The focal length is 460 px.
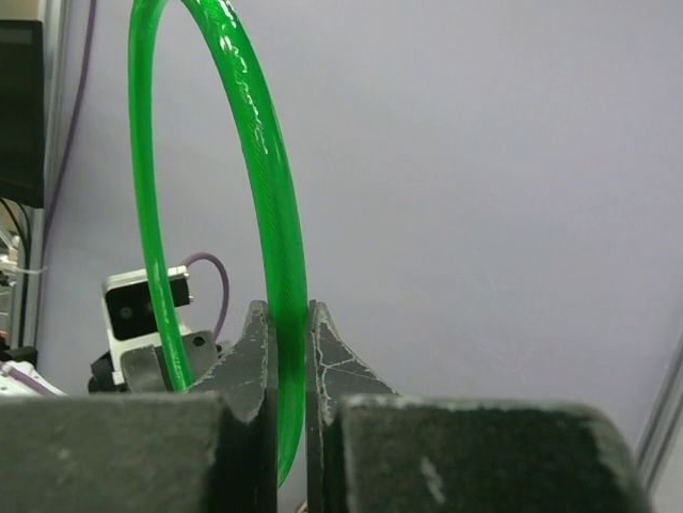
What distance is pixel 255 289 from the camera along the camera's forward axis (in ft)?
2.273

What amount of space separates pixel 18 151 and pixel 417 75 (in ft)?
1.718

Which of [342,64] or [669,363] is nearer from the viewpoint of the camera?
[342,64]

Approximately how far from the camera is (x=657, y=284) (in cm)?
75.1

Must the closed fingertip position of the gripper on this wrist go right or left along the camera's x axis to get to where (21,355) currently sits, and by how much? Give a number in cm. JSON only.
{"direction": "left", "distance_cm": 33.5}

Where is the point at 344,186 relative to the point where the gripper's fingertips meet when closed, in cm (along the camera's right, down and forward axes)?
(1.7, -11.9, 53.1)

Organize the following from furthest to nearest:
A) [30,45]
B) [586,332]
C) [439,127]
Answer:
[586,332] → [439,127] → [30,45]

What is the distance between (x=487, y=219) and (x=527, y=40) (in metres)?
0.251

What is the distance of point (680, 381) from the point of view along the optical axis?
76.8 cm

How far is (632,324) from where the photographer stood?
0.762 metres

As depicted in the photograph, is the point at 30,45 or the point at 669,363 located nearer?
the point at 30,45

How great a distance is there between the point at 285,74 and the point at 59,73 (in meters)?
0.310

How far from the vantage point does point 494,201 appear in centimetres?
70.3

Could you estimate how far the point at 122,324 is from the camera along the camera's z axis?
29.9 centimetres

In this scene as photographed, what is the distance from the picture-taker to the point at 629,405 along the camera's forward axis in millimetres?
792

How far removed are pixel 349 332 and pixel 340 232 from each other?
15.7 cm

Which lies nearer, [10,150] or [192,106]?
[10,150]

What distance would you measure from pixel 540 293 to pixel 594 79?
314mm

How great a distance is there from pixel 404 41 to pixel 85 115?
458 mm

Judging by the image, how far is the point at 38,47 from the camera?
1.538 feet

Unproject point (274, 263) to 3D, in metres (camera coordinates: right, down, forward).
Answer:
(-0.018, 0.002, 0.125)

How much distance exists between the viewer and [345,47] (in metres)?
0.640

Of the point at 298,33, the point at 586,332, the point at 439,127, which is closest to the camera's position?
the point at 298,33

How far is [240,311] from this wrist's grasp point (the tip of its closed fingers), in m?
0.572

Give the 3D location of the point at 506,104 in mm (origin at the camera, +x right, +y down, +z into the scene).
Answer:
(231, -215, 675)

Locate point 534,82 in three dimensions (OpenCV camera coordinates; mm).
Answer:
(268, -243, 671)

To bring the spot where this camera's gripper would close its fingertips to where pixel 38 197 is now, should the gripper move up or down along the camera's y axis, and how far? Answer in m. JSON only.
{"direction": "up", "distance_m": 0.087}
